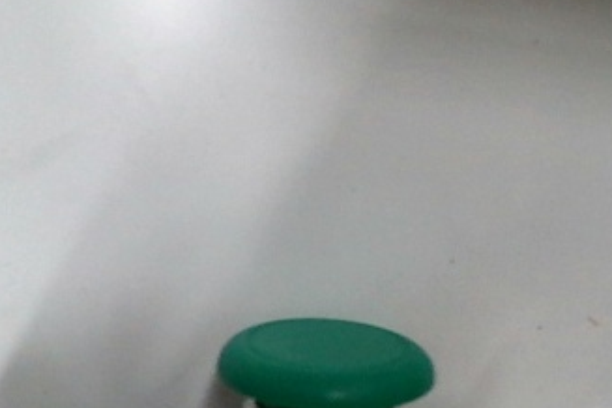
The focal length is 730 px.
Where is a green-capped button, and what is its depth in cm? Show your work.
Position in the image: (313, 365)
Edge pixels: (220, 359), (433, 373)
Span in pixels = √((433 − 220)² + (373 − 359)²) = 213 px
Actual span ≈ 3.6 cm
Distance from the camera = focal length × actual span / span in pixels = 730 × 3.6 / 213 = 12.3 cm
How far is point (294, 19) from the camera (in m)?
0.14
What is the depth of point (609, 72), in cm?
15.3
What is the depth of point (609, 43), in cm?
15.3
